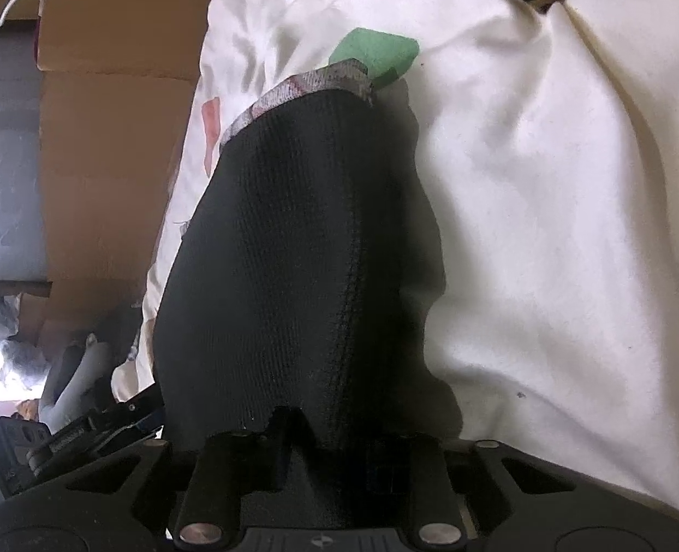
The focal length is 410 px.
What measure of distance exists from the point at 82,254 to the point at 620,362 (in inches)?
31.59

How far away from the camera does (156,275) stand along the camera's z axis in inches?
20.72

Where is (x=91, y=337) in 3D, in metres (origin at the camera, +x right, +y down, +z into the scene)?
(-0.556, 0.126, 0.789)

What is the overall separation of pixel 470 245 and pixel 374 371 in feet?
0.139

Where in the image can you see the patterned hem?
[295, 89]

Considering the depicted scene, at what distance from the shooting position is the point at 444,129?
0.380ft

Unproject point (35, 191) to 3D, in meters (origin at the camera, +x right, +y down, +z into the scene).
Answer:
(-0.504, -0.158, 0.536)

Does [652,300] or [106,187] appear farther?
[106,187]

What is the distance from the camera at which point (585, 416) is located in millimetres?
72

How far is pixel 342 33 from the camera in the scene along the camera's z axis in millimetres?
160

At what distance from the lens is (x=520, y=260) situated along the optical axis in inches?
3.63

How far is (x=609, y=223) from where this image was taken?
0.233 feet

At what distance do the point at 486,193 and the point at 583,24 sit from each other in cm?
5.7

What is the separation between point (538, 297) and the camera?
0.087 metres

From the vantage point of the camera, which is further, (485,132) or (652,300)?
(485,132)

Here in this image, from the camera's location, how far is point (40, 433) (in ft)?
0.864

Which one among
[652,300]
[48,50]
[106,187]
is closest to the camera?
[652,300]

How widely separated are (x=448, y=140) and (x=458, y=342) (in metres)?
0.059
